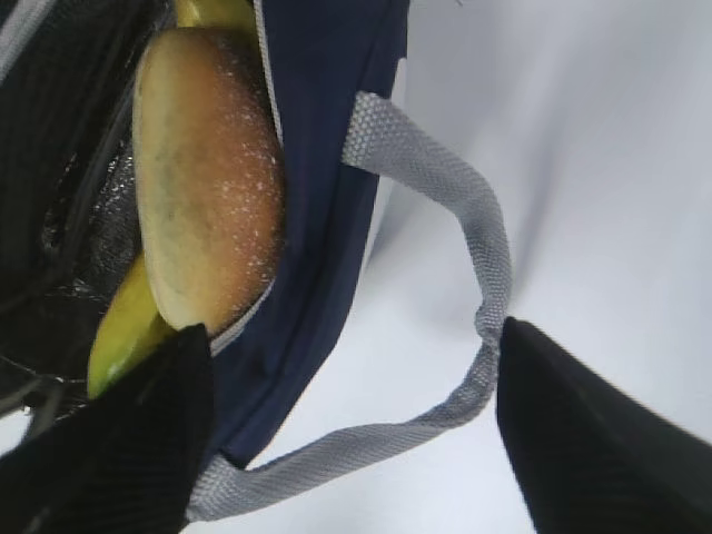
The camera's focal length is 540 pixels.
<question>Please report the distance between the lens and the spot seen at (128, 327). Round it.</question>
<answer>The estimated depth of the spot seen at (128, 327) from the camera is 21 cm.</answer>
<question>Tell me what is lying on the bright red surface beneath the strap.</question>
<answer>The surface is white, not red</answer>
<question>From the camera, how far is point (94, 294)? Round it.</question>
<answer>Point (94, 294) lies at roughly 33 cm from the camera.</answer>
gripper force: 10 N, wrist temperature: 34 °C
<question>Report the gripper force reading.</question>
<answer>10 N</answer>
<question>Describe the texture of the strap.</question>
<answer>Woven, like webbing</answer>
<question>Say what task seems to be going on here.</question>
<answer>Handling a bag of food items</answer>
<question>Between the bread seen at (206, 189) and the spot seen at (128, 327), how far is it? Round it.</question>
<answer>Measured point to point, the spot seen at (128, 327) and the bread seen at (206, 189) are 8 cm apart.</answer>
